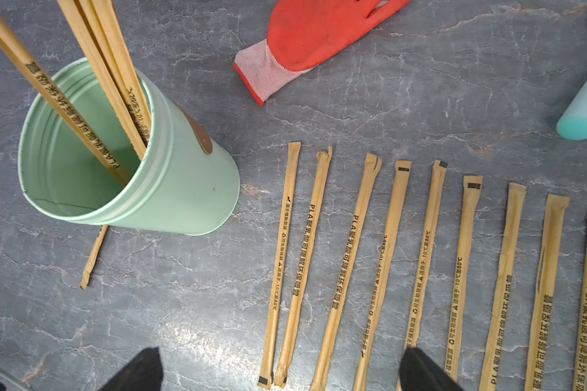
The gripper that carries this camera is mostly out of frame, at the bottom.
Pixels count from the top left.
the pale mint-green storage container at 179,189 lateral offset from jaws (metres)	left 0.075
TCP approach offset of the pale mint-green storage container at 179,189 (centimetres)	12.8
